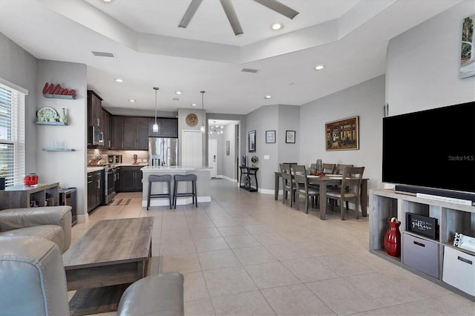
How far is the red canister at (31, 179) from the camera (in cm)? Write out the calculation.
Edges: (23, 179), (38, 179)
Actual size ≈ 19.0 cm
Size in the image = 38 - 23 = 15 px
Focal length ≈ 240 px
Distance from the camera = focal length · actual size / size in the image = 240 · 19.0 / 15 = 304.0 cm
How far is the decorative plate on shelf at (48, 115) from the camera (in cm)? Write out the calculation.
Edges: (36, 114), (58, 114)
Actual size ≈ 35.1 cm
Size in the image = 58 - 36 = 22 px
Distance from the camera = focal length · actual size / size in the image = 240 · 35.1 / 22 = 382.9 cm
